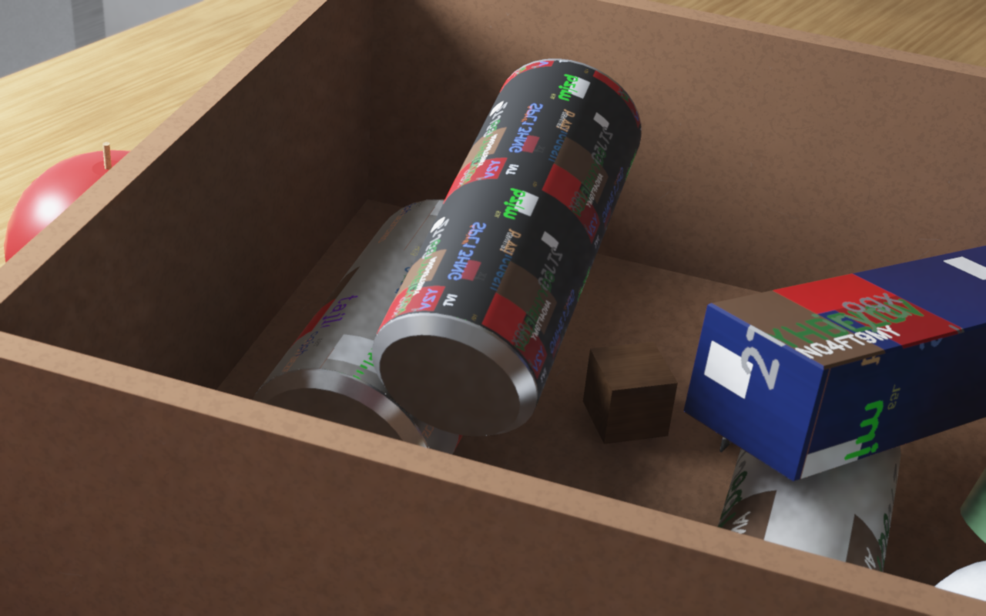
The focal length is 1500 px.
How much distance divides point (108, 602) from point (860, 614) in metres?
0.211

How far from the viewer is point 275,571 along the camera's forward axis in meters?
0.395

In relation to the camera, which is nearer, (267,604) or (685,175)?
(267,604)

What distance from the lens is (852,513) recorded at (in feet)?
1.505

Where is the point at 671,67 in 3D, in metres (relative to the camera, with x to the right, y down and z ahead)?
(0.072, -0.097, 0.601)

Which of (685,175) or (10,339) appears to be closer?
(10,339)

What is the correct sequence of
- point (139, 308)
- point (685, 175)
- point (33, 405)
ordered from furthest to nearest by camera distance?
point (685, 175) > point (139, 308) > point (33, 405)

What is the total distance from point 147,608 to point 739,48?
316mm

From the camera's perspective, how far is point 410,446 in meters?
0.367

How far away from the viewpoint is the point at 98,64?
0.778 m

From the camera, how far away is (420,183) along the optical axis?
2.196 ft

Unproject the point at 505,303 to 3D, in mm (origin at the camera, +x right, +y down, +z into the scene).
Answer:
(4, -1, 442)

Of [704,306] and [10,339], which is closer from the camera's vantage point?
[10,339]

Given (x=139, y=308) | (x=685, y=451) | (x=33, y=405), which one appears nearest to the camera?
(x=33, y=405)

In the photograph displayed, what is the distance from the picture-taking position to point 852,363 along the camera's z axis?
0.432m

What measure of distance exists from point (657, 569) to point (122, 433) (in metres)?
0.141

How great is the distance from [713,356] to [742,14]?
1.578 feet

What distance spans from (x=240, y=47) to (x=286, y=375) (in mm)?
374

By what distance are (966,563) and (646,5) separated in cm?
24.5

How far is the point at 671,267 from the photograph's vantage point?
65.2 centimetres

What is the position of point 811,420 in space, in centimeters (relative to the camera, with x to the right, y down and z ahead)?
(9.2, 3.2, 43.1)

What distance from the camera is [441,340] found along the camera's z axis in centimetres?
43.6

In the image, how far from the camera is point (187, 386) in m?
0.380
